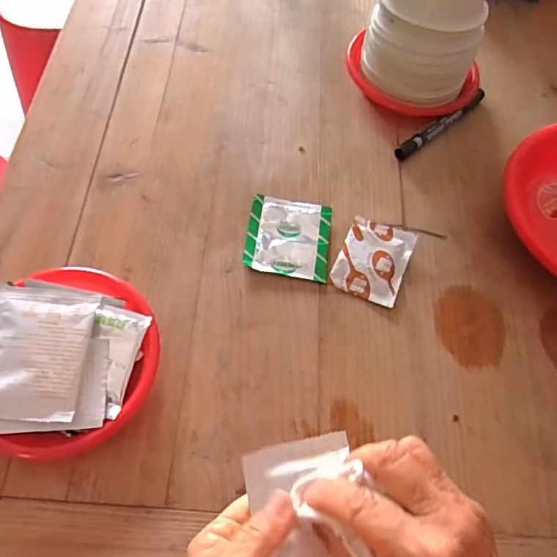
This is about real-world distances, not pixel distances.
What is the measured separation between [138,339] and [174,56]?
1.130 feet

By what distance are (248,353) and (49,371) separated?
0.15 meters

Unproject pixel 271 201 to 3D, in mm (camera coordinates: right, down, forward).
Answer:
(-7, -72, 471)

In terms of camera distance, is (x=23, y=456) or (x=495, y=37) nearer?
(x=23, y=456)

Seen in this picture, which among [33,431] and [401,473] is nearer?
[401,473]

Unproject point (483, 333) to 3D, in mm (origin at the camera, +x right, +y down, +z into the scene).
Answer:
(174, 46, 425)

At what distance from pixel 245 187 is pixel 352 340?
0.18 m

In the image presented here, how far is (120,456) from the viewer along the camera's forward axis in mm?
365

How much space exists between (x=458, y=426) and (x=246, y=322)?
18.6cm

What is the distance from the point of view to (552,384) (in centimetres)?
40.8

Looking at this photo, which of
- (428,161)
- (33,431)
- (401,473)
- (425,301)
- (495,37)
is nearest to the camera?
(401,473)

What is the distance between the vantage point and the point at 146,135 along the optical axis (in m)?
0.50

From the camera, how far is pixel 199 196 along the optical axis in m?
0.47

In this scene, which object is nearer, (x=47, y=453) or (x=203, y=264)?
(x=47, y=453)

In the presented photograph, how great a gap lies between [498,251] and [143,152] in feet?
1.16

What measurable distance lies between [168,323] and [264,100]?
0.27 meters

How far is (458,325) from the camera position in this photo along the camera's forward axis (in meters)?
0.43

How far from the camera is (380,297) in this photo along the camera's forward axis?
43.1cm

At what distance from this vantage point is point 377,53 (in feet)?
1.69

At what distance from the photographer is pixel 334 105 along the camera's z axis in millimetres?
538

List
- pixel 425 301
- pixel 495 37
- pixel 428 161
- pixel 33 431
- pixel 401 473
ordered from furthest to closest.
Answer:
pixel 495 37, pixel 428 161, pixel 425 301, pixel 33 431, pixel 401 473

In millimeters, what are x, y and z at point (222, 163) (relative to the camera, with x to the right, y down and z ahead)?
(-55, -112, 491)

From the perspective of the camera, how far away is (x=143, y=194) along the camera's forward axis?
46.9 centimetres
